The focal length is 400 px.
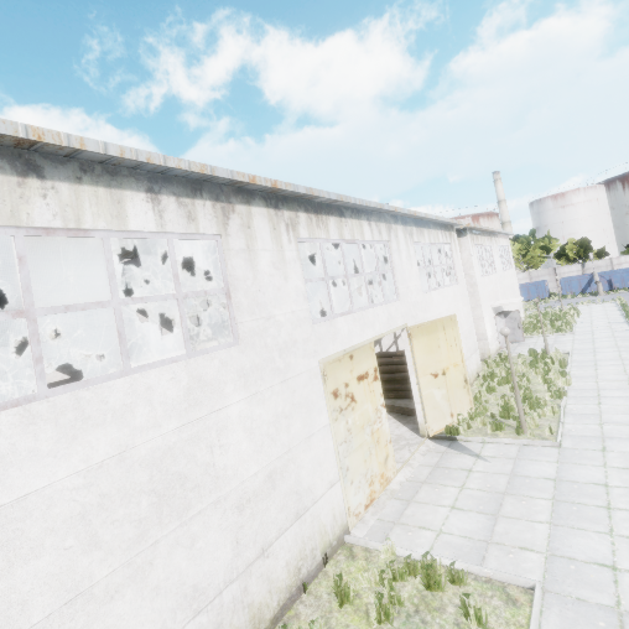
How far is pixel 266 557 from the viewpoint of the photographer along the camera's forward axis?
728 centimetres

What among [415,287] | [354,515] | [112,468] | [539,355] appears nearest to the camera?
[112,468]

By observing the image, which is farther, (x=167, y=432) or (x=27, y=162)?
(x=167, y=432)

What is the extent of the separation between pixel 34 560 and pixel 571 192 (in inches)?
3764

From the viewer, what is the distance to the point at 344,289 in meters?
25.6

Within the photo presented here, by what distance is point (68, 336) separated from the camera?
45697mm

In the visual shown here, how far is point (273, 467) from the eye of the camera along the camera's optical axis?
25.2ft

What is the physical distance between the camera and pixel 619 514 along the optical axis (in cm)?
897

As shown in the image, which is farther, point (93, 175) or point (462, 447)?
point (462, 447)

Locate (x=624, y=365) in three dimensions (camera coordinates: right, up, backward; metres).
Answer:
(13.95, -2.23, -19.18)

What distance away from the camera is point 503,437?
44.5 ft

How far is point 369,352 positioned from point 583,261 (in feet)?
190

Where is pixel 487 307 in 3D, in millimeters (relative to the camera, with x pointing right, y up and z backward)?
(10555, 516, -25279)

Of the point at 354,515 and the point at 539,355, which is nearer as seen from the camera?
the point at 354,515

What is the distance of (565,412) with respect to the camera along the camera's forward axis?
14.8 metres

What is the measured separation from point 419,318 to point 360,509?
7462 mm

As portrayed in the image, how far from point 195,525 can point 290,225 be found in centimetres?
617

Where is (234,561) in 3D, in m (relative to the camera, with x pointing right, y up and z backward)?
(-1.33, -4.00, -6.67)

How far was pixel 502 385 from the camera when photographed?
19.0m

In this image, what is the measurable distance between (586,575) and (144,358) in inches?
850

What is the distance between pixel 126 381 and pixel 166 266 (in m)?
15.9

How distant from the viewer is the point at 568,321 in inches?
1223

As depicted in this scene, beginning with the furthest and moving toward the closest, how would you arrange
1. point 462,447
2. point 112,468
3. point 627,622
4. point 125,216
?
point 462,447, point 627,622, point 125,216, point 112,468
